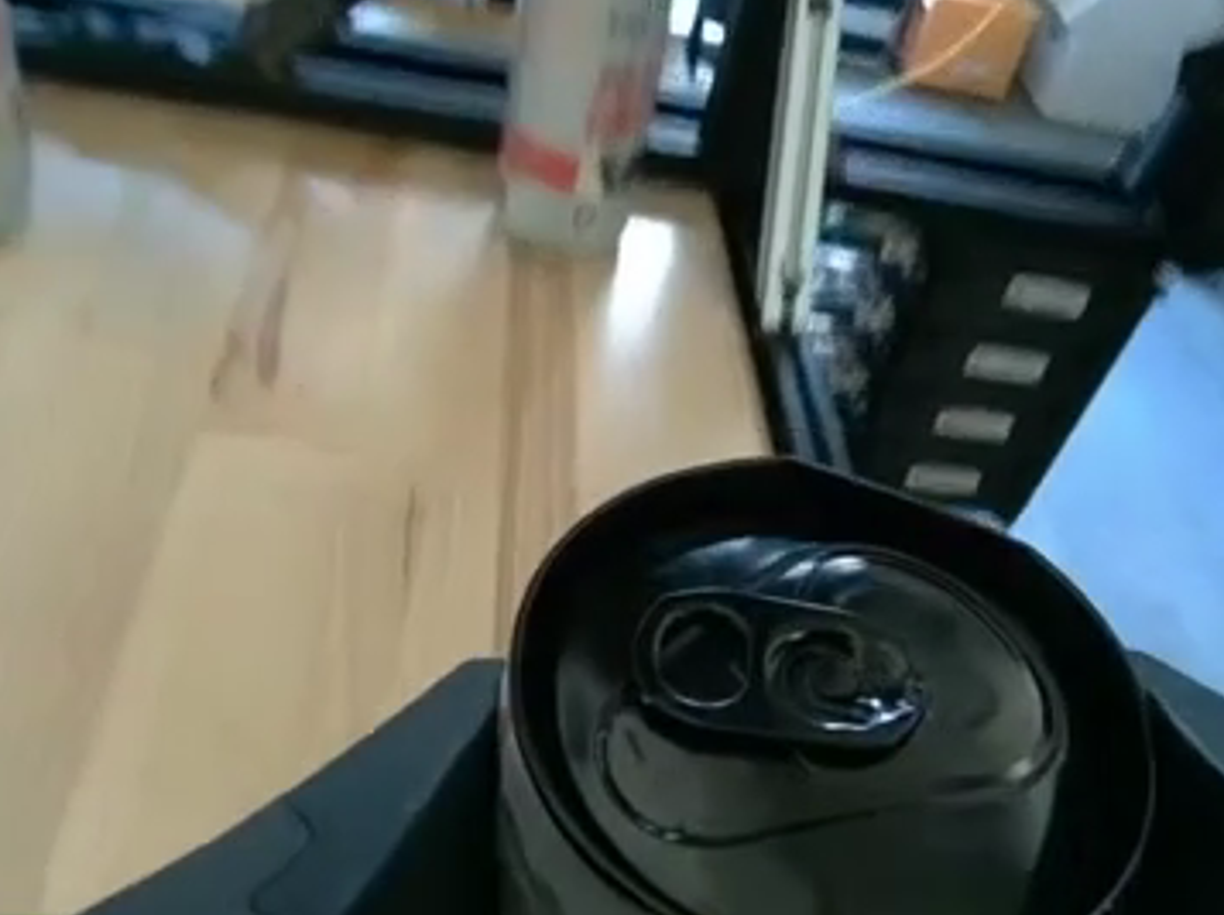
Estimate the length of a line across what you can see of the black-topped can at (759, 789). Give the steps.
True size ≈ 4.8 cm
Edge pixels: (505, 789), (1150, 789)
Size in pixels = 1150 - 505 = 645 px
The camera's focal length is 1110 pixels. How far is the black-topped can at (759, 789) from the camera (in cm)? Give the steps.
Depth = focal length * true size / size in pixels = 1110 * 4.8 / 645 = 8.3 cm
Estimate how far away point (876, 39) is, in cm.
289.4
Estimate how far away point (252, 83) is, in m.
0.476
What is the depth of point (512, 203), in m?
0.449
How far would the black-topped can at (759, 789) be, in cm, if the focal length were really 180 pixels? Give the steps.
Depth = focal length * true size / size in pixels = 180 * 4.8 / 645 = 1.3 cm
